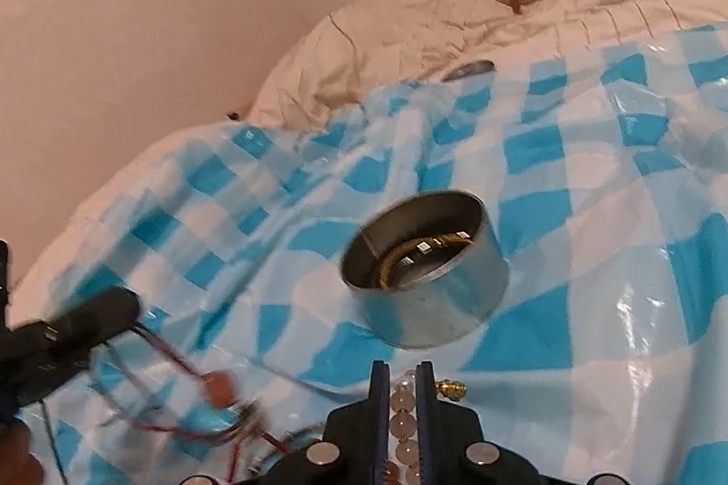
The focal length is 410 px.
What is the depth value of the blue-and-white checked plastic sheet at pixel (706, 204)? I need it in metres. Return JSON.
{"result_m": 0.156}
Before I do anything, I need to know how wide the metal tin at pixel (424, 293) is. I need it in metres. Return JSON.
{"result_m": 0.087}
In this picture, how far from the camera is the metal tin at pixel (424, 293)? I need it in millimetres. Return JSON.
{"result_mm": 213}
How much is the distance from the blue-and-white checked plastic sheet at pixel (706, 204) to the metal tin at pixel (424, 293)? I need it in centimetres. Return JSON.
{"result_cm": 15.5}
